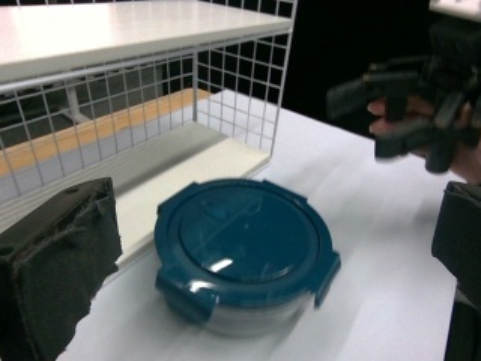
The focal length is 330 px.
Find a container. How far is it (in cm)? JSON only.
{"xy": [245, 244], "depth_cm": 25.9}
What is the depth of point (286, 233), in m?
0.274
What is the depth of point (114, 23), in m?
0.267
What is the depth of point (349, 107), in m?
0.311
